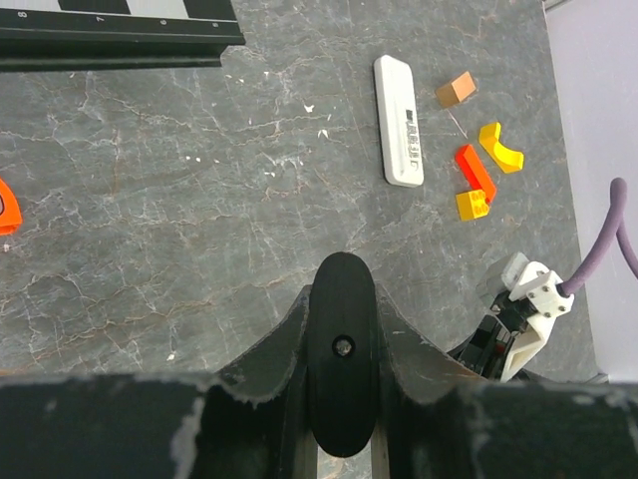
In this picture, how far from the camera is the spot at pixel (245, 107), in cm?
33.4cm or so.

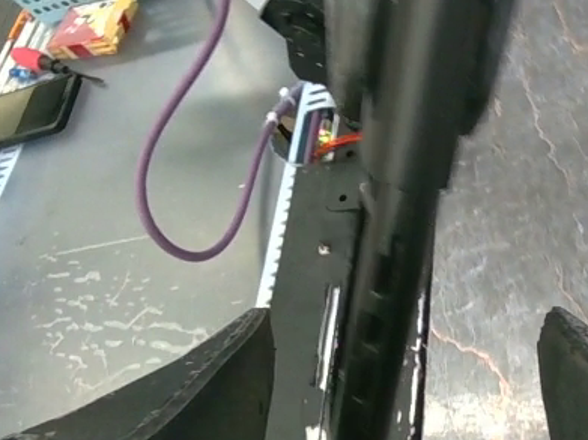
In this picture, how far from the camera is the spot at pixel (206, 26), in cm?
69.6cm or so.

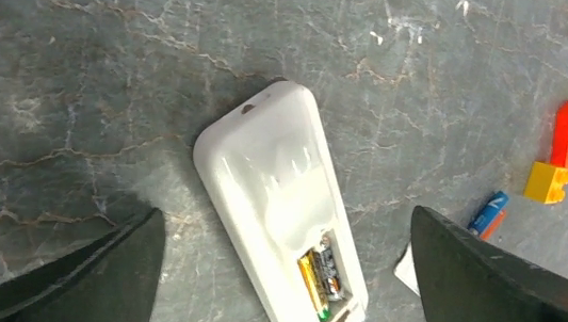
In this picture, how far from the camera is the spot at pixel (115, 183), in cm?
13.9cm or so.

